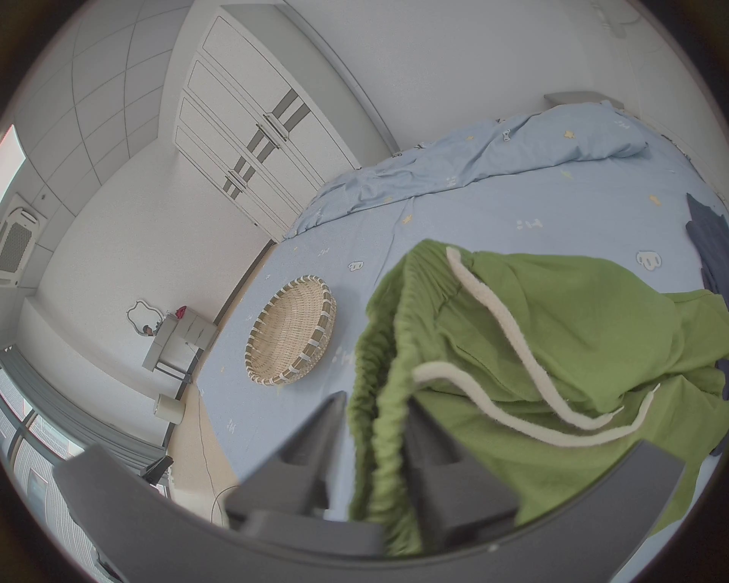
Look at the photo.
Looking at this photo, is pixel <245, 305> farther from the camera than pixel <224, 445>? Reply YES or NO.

YES

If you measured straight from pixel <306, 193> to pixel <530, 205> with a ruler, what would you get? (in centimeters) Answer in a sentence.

From pixel <306, 193> to pixel <530, 205> it is 151.7 centimetres.

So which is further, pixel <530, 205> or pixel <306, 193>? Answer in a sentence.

Between pixel <530, 205> and pixel <306, 193>, the object deeper in the scene is pixel <306, 193>.

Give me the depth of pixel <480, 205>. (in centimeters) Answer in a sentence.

The camera's distance to pixel <480, 205> comes out to 38.7 centimetres.

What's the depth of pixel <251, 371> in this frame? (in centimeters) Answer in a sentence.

The range from the camera to pixel <251, 371> is 37.4 centimetres.

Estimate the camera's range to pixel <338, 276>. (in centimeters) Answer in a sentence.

Pixel <338, 276> lies at roughly 53.2 centimetres from the camera.

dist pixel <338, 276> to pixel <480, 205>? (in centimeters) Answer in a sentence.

Going straight from pixel <338, 276> to pixel <480, 205> covers 39.6 centimetres.

